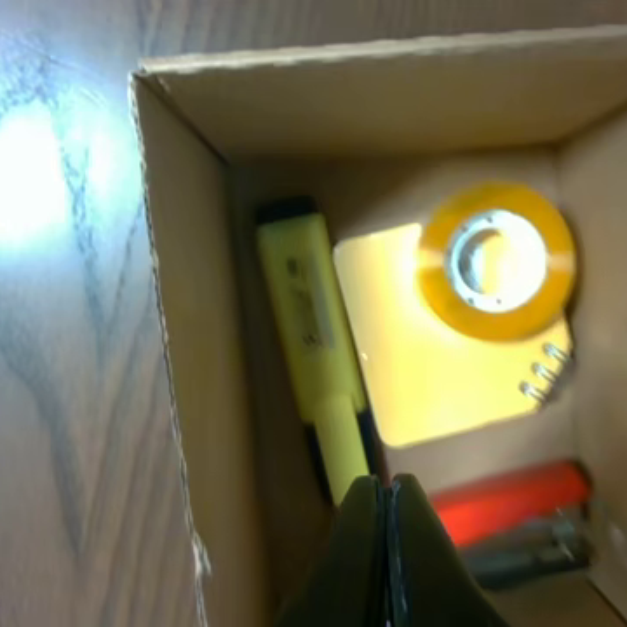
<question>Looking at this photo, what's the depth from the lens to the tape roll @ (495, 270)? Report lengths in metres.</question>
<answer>The distance between the lens and the tape roll @ (495, 270) is 0.200 metres.</answer>
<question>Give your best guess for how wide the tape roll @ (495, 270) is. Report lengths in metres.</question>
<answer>To grasp the tape roll @ (495, 270), the gripper must open about 0.055 metres.</answer>
